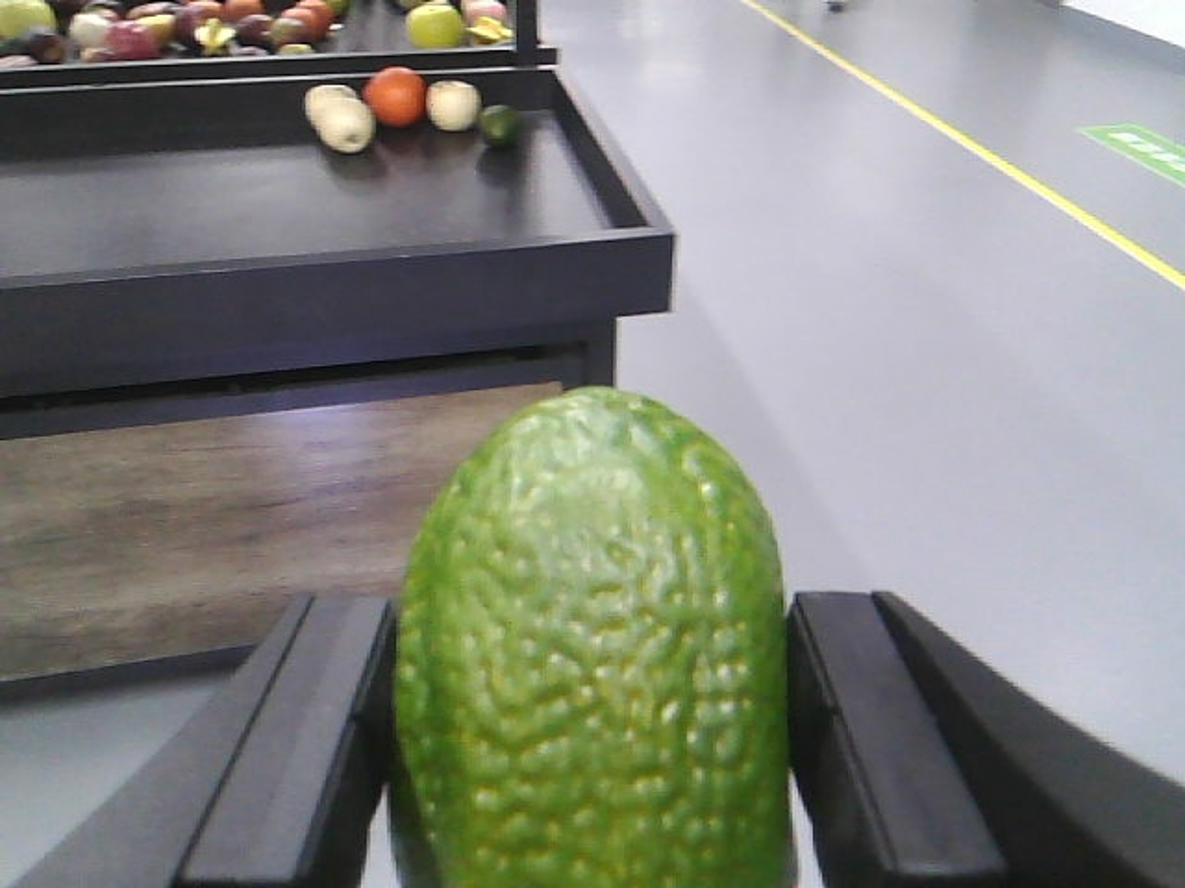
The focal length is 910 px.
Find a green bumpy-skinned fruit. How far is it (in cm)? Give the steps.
Position in the image: (589, 661)
Endpoints: (399, 637), (784, 637)
Size in the image = 784 − 399 = 385 px
True size ≈ 4.7 cm
Distance = focal length × true size ÷ size in the image = 910 × 4.7 ÷ 385 = 11.1 cm
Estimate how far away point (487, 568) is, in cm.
11.0
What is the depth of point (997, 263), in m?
2.690
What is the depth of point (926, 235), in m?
2.838
